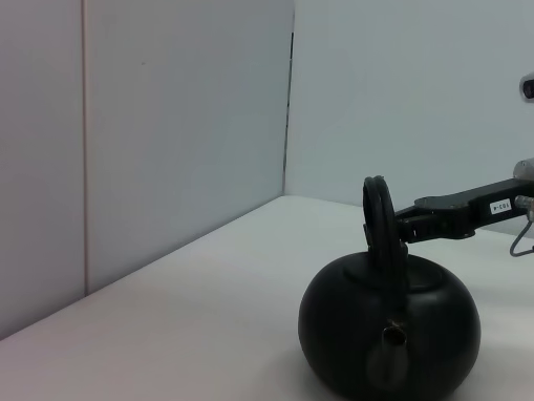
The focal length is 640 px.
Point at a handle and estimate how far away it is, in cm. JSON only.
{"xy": [377, 220], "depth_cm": 45.0}
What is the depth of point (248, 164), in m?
0.849
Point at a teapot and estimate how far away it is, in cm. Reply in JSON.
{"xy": [390, 333], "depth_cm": 41.8}
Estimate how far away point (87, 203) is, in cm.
57.8
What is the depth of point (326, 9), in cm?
89.0
